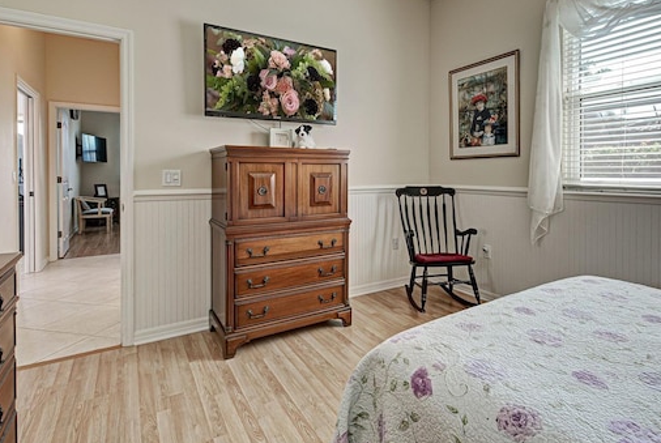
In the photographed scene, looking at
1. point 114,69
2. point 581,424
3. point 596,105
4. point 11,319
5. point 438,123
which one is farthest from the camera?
point 114,69

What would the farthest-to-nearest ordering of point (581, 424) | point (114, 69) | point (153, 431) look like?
point (114, 69) > point (153, 431) > point (581, 424)

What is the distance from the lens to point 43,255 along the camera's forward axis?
4.83 metres

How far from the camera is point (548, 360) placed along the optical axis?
37.4 inches

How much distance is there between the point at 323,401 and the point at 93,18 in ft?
8.75

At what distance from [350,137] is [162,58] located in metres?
1.59

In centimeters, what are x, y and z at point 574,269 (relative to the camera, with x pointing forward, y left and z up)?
(260, -180, -35)

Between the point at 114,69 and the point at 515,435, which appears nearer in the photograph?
the point at 515,435

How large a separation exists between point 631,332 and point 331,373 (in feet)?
5.03

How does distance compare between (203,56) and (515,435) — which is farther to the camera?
(203,56)

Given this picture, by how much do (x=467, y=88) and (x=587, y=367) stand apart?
118 inches

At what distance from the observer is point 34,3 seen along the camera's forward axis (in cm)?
224

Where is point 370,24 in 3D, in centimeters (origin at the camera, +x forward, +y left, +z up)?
(339, -39, 188)

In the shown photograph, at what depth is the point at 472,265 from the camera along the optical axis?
3364 millimetres

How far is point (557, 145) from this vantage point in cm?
257

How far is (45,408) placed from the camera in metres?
1.95

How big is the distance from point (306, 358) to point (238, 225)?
3.10 ft

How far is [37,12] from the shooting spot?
2.24 metres

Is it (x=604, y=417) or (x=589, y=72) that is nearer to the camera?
(x=604, y=417)

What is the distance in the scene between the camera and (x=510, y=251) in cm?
307

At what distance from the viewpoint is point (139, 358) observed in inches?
96.3

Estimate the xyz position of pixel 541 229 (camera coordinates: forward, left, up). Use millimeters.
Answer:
(2768, -1663, -58)

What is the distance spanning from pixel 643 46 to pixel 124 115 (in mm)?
3378
